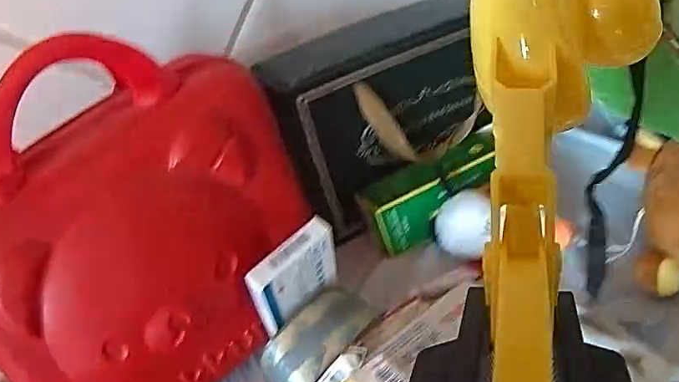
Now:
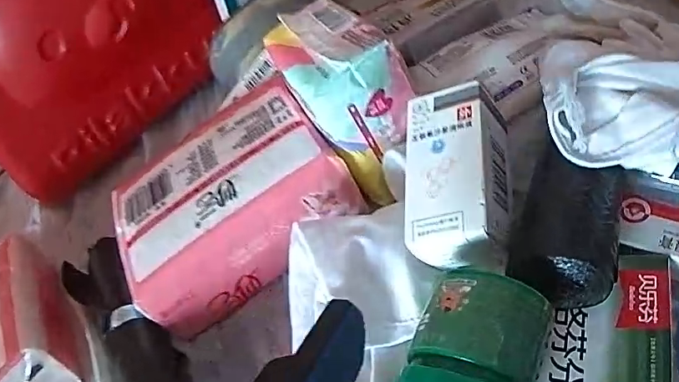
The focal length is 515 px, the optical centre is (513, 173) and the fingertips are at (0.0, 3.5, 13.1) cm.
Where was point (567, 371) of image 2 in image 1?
out of view
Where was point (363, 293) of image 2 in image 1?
out of view
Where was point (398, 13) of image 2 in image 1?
[425, 327]
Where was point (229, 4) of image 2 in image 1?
[275, 320]
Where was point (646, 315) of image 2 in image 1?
out of view
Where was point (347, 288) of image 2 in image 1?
out of view
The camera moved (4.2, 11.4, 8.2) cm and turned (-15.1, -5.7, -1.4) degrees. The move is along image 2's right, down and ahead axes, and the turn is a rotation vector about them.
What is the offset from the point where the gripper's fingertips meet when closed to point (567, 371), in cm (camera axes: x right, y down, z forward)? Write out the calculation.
In image 1: out of view, so can't triangulate
Depth by eye ≈ 16.0 cm
Right of the camera ≈ 1.8 cm
Down from the camera ≈ 6.5 cm
From the fingertips = (right, down, depth) − fingertips = (1.8, 6.5, 16.0) − (0.0, 3.5, 13.1) = (1.8, 3.0, 2.9) cm
Would closing now pinch that exact spot? no
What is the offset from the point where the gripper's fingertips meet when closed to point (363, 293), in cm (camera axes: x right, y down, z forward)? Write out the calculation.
In image 1: out of view, so can't triangulate
Depth by eye ≈ 16.4 cm
Right of the camera ≈ -5.0 cm
Down from the camera ≈ 4.0 cm
From the fingertips = (right, down, depth) − fingertips = (-5.0, 4.0, 16.4) − (0.0, 3.5, 13.1) = (-5.0, 0.5, 3.3) cm
Would closing now pinch that exact spot? no
